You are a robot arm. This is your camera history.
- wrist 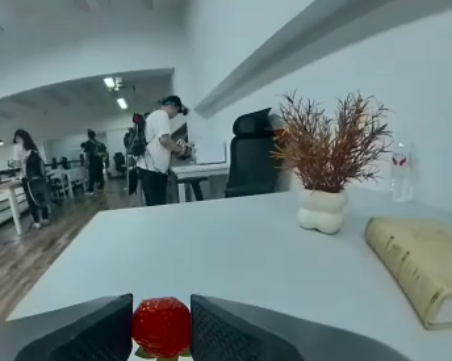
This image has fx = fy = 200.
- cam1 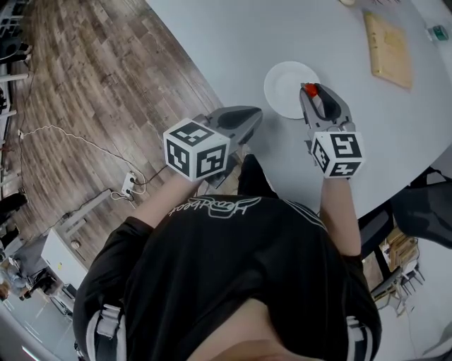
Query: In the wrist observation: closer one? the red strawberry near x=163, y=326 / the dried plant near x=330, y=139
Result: red strawberry
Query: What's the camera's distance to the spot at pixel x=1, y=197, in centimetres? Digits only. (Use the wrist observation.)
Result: 219.8
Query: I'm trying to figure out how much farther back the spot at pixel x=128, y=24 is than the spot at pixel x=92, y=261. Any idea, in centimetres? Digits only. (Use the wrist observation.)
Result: 197.2
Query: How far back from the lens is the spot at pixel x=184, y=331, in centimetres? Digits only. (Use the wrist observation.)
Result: 8.6
